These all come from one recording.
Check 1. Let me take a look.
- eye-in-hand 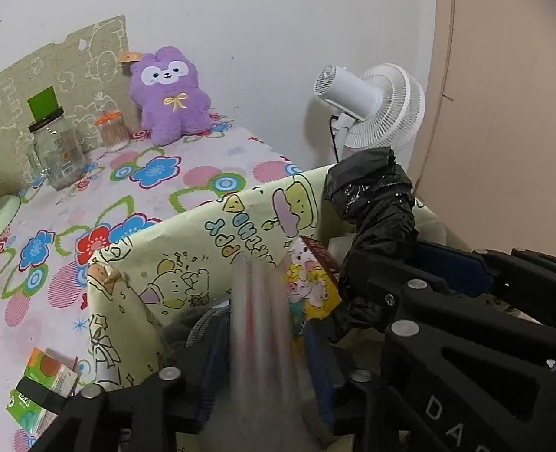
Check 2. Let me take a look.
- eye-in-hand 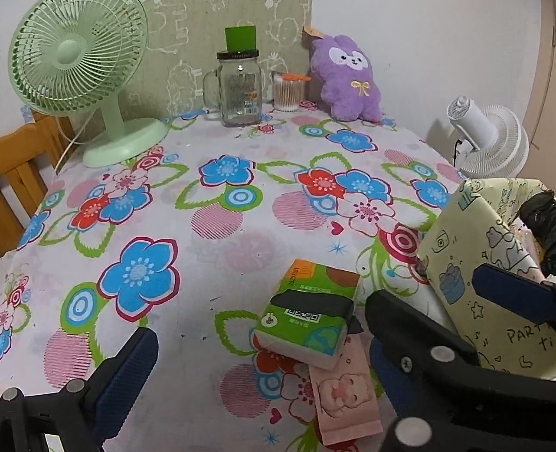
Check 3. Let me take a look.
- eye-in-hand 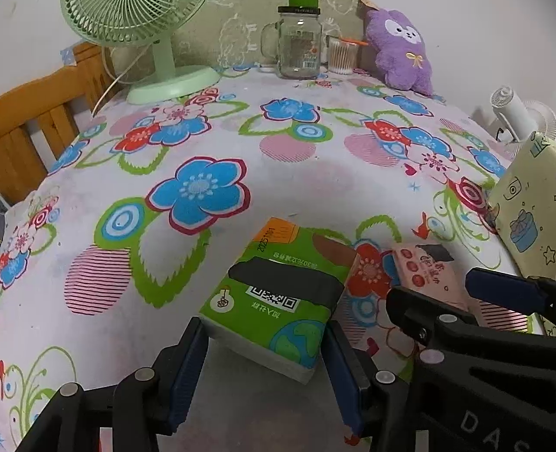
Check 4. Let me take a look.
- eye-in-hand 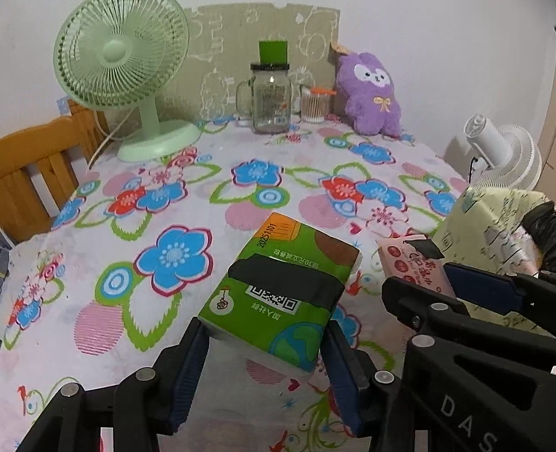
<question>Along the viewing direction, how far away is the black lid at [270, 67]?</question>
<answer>414 millimetres</answer>
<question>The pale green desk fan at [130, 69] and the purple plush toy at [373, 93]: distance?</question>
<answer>455 millimetres</answer>
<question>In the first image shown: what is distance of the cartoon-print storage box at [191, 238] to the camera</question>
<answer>145 millimetres</answer>
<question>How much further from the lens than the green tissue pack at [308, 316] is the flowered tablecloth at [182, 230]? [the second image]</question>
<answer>95 millimetres</answer>
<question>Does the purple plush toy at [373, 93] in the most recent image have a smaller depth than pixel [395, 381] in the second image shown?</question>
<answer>no</answer>
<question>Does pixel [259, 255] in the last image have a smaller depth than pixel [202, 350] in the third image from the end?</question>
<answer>yes</answer>
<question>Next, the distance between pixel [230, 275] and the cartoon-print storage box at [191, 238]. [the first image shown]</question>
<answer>44 millimetres</answer>
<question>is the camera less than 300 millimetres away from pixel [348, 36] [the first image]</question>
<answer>no</answer>
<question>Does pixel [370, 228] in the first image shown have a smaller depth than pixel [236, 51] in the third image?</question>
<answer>yes</answer>
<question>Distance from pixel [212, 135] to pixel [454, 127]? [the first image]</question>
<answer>938 millimetres</answer>
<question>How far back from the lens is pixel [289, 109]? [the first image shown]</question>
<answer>715 millimetres</answer>
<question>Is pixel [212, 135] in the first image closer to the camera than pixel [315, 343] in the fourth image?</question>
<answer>no</answer>
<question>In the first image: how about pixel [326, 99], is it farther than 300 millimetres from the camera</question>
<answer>yes</answer>
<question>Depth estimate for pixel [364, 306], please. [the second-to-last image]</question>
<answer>140 millimetres</answer>
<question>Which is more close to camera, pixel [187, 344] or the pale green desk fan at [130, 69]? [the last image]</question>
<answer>pixel [187, 344]</answer>
